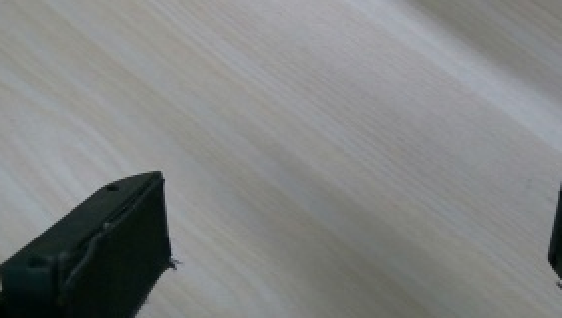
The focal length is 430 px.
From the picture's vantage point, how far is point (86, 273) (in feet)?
0.22

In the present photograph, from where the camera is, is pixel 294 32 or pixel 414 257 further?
pixel 294 32

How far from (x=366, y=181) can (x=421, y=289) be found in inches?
1.81

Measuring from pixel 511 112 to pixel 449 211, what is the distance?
48 millimetres

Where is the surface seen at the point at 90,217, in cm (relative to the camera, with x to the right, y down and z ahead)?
(-3.2, 1.0, 7.6)

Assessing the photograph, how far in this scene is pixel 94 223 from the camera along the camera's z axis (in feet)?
0.24

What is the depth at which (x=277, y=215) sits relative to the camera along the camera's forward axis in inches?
6.79

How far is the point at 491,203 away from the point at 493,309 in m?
0.04

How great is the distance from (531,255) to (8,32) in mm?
241

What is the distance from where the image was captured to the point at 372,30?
0.18 m

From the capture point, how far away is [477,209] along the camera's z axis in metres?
0.16

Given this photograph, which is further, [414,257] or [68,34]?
[68,34]

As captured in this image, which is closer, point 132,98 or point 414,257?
point 414,257

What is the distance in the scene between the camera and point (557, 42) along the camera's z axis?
0.17m

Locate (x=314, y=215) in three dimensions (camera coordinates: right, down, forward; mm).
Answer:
(14, 22, 170)

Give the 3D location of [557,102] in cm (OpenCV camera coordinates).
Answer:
(11.1, -2.3, 16.4)

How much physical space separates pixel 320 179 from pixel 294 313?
0.05m

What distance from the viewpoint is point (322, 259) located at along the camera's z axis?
0.17 m

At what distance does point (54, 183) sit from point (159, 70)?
0.06 m

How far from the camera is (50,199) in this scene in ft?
0.62

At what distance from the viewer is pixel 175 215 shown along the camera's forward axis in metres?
0.18
